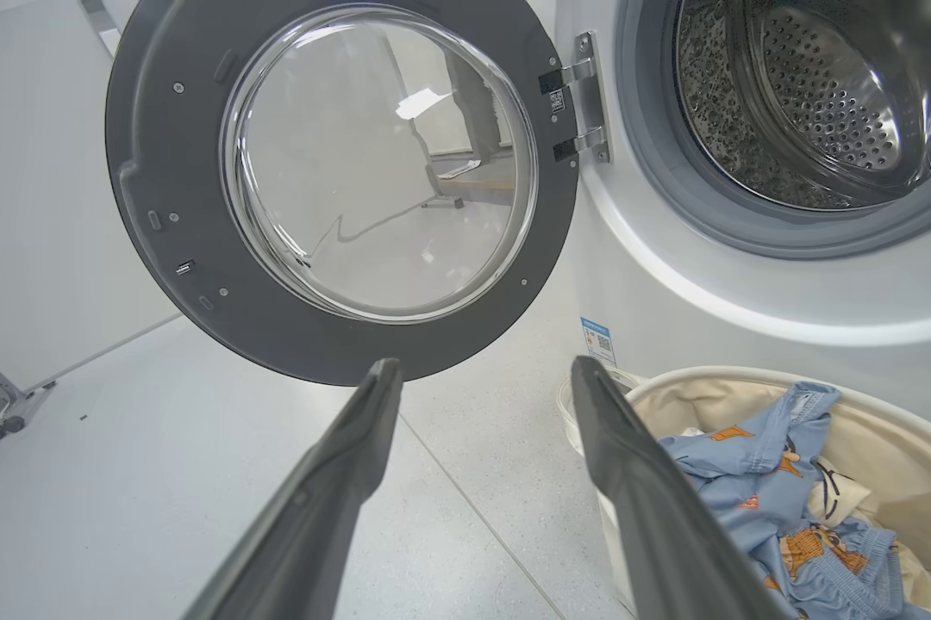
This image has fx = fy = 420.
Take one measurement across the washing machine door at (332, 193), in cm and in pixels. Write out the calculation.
Actual size ≈ 46.5 cm
Opposite edges: (113, 193), (575, 193)
Size in the image = 575 − 113 = 462 px
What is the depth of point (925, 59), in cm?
47.4
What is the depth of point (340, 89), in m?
0.378
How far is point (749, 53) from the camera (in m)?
0.626
